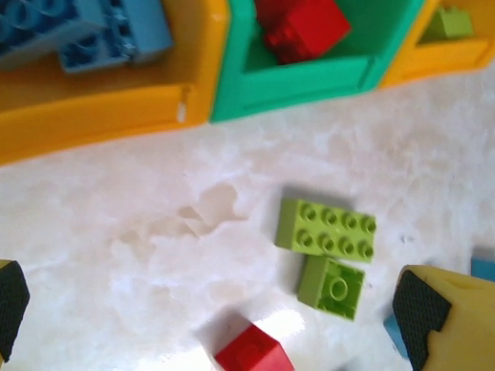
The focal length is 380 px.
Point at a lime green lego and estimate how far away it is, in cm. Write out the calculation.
Pixel: (311, 228)
Opposite edges: (322, 255), (331, 208)
Apparent span = √((331 - 322)² + (255 - 208)²) = 48 px
Real span ≈ 3.0 cm
Depth = focal length · real span / apparent span = 380 · 3.0 / 48 = 23.8 cm
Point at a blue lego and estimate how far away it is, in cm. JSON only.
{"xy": [45, 8], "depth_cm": 16.6}
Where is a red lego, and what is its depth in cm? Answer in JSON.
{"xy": [253, 351], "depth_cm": 21.1}
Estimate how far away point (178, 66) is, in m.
0.20
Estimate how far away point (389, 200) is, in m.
0.28
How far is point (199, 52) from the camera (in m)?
0.17
